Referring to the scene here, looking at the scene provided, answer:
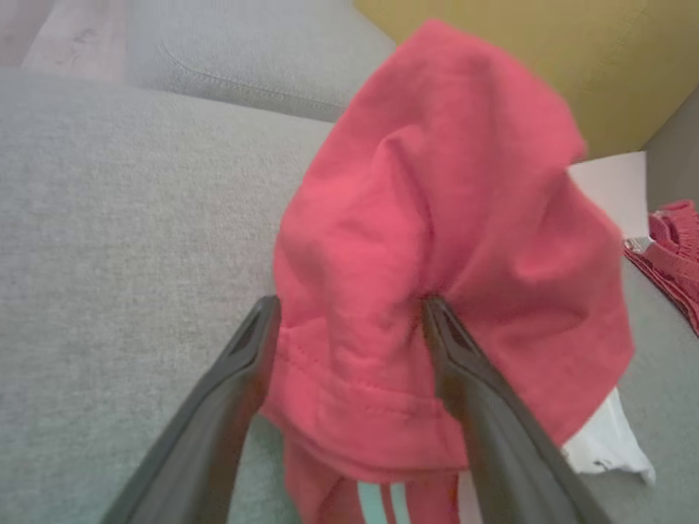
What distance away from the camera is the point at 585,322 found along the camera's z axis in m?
0.095

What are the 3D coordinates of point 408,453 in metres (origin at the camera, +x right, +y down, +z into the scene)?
(0.015, 0.048, 0.086)

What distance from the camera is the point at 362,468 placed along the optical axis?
86mm

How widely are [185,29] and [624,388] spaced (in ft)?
1.883

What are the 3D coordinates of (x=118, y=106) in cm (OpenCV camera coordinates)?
(-14.3, -9.6, 21.9)

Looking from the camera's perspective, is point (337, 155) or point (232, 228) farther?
point (232, 228)

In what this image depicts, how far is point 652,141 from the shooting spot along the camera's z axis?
0.709m

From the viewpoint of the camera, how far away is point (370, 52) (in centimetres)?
62.1

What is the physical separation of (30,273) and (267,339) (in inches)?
3.87

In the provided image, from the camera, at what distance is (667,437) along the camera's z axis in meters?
0.191

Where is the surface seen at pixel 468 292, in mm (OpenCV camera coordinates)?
(33, 9, 98)

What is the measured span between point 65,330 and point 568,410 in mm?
152

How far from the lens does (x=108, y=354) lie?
0.112m

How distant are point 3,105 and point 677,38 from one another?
2.679ft

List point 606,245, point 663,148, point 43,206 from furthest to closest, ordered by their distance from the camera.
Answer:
point 663,148 > point 43,206 > point 606,245

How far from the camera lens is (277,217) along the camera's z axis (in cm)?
18.7

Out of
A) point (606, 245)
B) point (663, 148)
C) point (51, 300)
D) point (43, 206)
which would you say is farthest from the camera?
point (663, 148)

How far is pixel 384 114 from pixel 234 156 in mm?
137

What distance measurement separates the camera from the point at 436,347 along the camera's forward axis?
86 mm

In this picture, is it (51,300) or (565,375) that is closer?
(565,375)

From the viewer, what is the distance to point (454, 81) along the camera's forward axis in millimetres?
93

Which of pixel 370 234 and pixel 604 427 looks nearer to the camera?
pixel 370 234

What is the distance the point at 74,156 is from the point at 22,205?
4.1 cm
